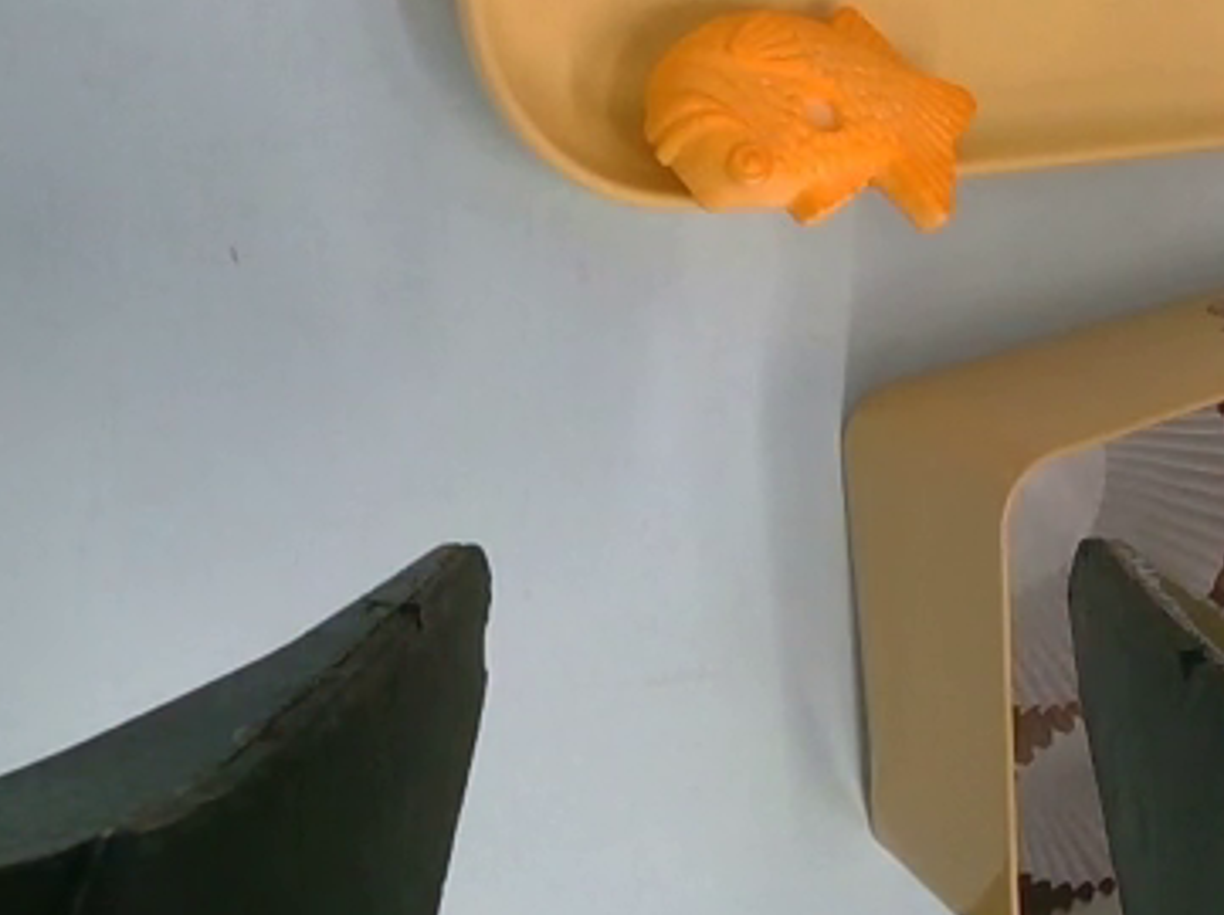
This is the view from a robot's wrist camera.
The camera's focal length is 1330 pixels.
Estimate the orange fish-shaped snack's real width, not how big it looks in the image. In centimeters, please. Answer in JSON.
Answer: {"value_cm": 3.3}
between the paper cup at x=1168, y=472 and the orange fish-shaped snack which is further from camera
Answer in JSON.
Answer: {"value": "paper cup"}
